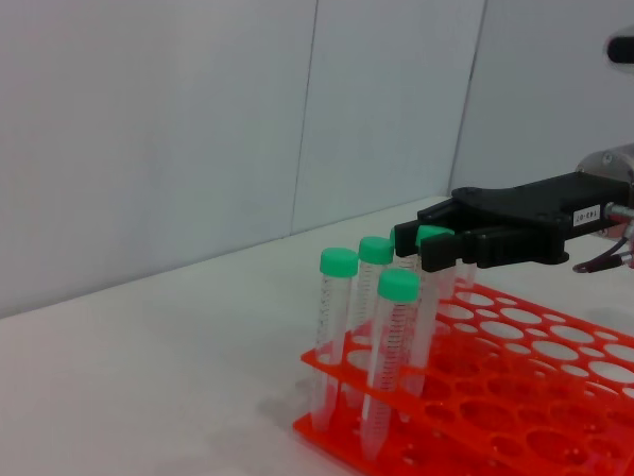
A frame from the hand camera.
How far do you reckon the surface at (275, 85) is from the surface at (378, 449), in millimeters?
roughly 392 millimetres

Range to the surface at (481, 216), in millimeters?
roughly 374 millimetres

How far away from the viewer does the surface at (415, 338) sit, in millimeters?
roughly 376 millimetres

Is it more than 200 millimetres from the camera to the surface at (378, 449)? Return a boolean.
true

Tell me the distance from the camera to the surface at (324, 216). I need it in millimeters.
roughly 778 millimetres

The surface at (212, 452) is less than 200 millimetres from camera, true? Return a boolean.
false

